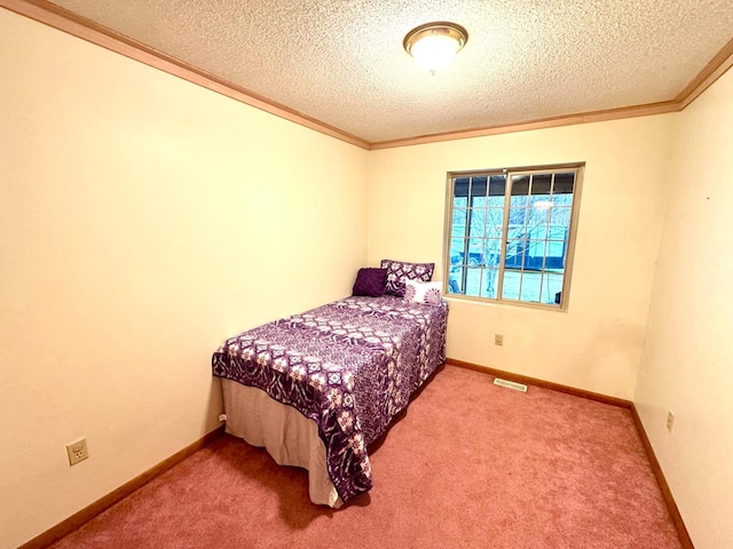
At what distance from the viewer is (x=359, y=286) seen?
130 inches

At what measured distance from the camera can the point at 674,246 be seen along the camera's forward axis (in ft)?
6.58

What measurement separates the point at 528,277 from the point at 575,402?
2383mm

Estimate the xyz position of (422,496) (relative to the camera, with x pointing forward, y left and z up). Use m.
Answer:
(1.66, -0.30, -1.20)

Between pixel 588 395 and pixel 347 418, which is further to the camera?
pixel 588 395

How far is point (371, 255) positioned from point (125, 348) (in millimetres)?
2503

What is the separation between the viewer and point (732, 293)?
130 centimetres

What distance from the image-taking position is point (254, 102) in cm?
215

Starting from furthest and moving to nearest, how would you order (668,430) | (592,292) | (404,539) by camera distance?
(592,292) > (668,430) > (404,539)

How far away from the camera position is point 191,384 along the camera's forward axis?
1.93m

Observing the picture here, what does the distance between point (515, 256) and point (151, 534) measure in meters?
3.30

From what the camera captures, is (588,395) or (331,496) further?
(588,395)

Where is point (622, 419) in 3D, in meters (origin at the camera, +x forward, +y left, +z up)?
(2.36, -1.96, -1.11)

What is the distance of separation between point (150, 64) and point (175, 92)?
151 mm

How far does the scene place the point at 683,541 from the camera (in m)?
1.42

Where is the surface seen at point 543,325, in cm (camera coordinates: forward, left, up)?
(275, -158, -46)

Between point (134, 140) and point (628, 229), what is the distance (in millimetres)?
3316

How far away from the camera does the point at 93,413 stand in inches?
59.5

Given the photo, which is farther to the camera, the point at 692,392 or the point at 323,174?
the point at 323,174

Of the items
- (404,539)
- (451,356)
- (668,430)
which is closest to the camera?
(404,539)

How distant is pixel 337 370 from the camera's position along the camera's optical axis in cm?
169

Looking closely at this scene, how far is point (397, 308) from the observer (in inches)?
110

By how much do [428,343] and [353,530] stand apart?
149 cm
